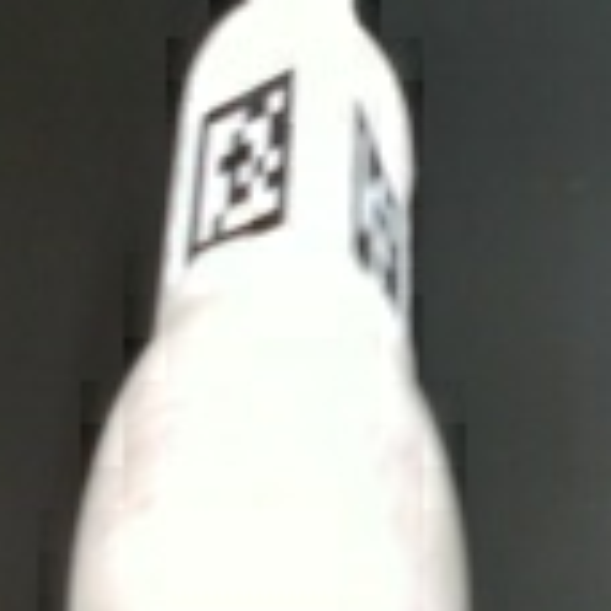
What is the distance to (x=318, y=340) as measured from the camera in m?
0.12

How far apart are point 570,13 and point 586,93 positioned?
0.53 inches

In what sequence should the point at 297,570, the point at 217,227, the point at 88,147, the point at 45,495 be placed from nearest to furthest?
the point at 297,570 → the point at 217,227 → the point at 45,495 → the point at 88,147

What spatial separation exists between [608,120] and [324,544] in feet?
0.39

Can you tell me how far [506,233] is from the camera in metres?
0.19

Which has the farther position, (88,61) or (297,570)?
(88,61)

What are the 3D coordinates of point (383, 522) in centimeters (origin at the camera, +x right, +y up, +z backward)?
(1.1, -1.6, -11.5)

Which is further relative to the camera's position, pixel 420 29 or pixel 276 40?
pixel 420 29

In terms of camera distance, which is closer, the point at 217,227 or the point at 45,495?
the point at 217,227

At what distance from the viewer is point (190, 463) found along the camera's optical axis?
0.12 m

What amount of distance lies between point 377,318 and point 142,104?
83 mm

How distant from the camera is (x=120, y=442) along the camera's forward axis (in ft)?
0.41

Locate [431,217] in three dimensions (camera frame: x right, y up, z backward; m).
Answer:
(0.028, 0.011, -0.190)

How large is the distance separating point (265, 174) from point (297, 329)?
22mm

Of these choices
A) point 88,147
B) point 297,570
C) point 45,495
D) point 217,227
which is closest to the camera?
point 297,570

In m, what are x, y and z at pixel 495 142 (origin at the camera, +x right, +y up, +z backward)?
(0.045, 0.022, -0.196)

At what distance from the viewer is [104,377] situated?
0.18 m

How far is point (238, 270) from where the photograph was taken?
0.427 feet

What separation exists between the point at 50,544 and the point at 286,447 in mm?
71

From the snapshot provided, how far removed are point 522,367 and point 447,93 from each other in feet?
0.14

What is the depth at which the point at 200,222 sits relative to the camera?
0.464 ft

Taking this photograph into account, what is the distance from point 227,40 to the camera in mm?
154

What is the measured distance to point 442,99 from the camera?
0.20 m
